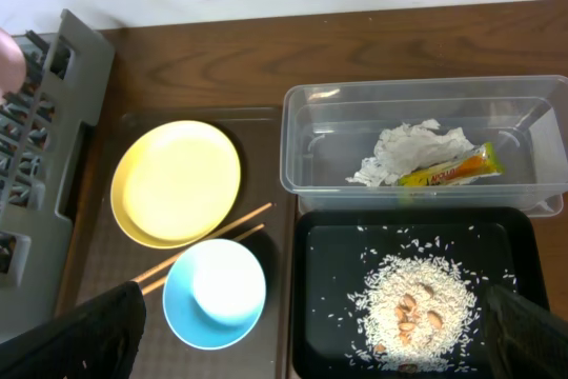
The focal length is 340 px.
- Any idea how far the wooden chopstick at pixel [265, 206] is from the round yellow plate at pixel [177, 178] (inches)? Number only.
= 5.5
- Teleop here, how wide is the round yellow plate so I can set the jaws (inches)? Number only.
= 7.3
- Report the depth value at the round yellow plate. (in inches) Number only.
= 19.2
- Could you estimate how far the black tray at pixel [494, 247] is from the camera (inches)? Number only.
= 16.1
